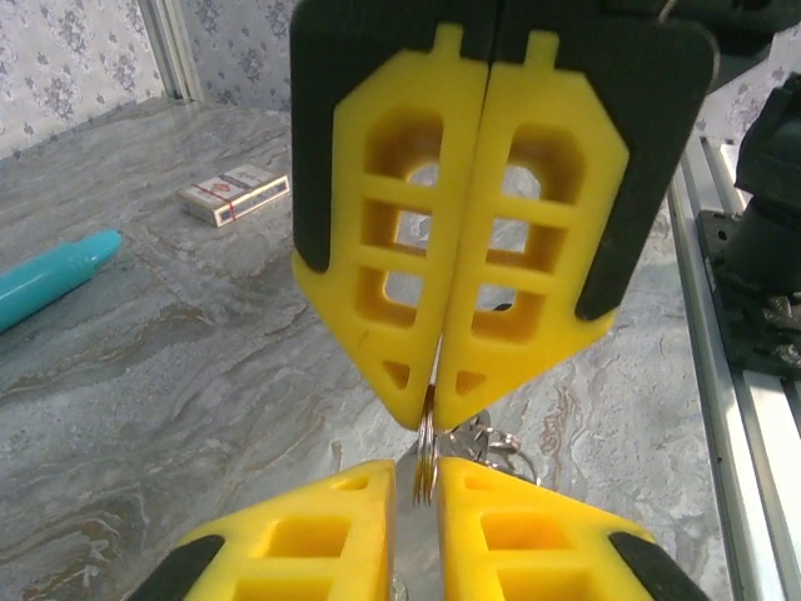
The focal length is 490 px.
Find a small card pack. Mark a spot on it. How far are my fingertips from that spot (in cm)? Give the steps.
Where the fingertips would meet: at (413, 486), depth: about 9.3 cm
Small card pack: at (234, 194), depth: about 45.5 cm
Forward = object depth - fingertip depth = 45.5 - 9.3 = 36.2 cm
Right of the fingertips: about -16.1 cm
Down from the fingertips: about -13.4 cm
Distance = sqrt(forward^2 + right^2 + down^2) = sqrt(36.2^2 + (-16.1)^2 + (-13.4)^2) = 41.8 cm
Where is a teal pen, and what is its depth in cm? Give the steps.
Location: (58, 277)
Edges: (42, 253), (67, 294)
Size in the image = sqrt((67 - 42)^2 + (294 - 253)^2) = 48 px
Actual size: about 3.4 cm
Distance = focal length * actual size / size in the image = 490 * 3.4 / 48 = 34.7 cm
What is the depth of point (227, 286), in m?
0.38
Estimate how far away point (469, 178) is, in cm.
6.9
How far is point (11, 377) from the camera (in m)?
0.31
